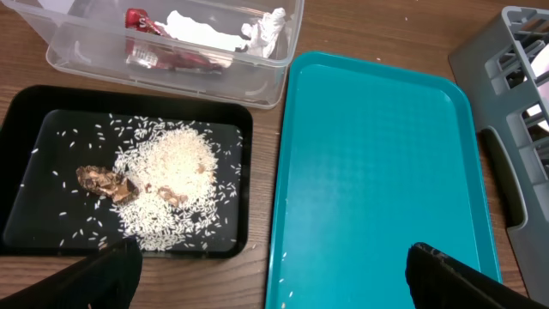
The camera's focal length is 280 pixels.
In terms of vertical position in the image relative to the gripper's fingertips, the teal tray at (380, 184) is further up.
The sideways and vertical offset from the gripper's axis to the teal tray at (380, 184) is 14.6 cm to the right and 13.5 cm down.
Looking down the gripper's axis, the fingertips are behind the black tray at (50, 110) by 26.1 cm.
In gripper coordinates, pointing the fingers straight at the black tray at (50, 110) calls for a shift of 28.0 cm to the left and 2.8 cm down.
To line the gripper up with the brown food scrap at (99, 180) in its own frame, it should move 19.2 cm to the left and 8.6 cm down.
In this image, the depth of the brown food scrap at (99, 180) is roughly 30.3 cm.
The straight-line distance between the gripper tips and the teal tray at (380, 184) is 32.7 cm.
